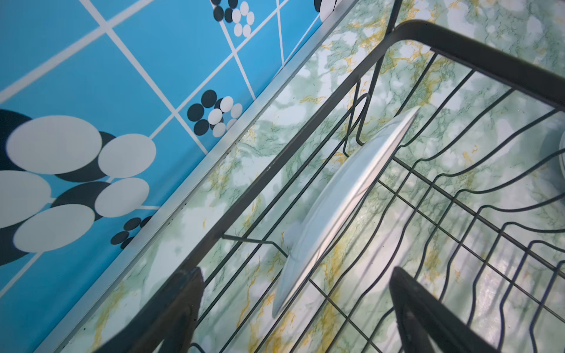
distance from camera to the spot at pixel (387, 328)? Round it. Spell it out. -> twenty-one centimetres
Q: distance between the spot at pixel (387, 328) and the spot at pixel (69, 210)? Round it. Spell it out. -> thirty-five centimetres
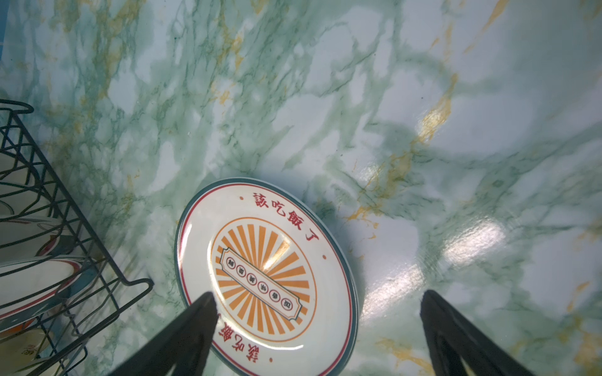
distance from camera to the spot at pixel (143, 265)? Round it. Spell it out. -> twenty-six centimetres
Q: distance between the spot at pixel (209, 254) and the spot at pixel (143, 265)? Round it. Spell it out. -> thirteen centimetres
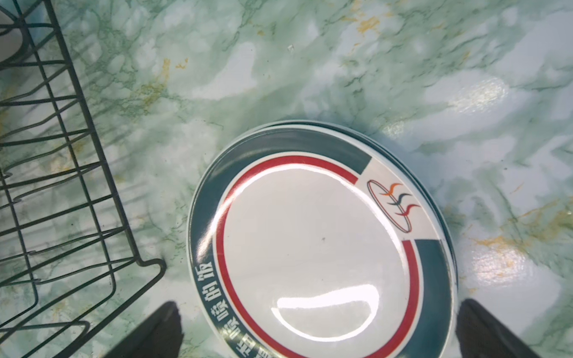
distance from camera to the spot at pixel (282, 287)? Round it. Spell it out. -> twenty-two centimetres
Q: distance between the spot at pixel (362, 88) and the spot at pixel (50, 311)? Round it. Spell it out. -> forty-five centimetres
